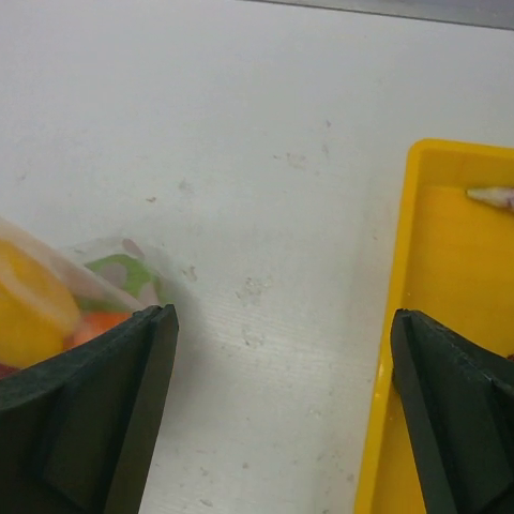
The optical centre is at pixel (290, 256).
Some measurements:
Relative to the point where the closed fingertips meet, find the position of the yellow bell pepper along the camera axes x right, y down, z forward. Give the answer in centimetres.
(-16.7, 1.3, 13.2)

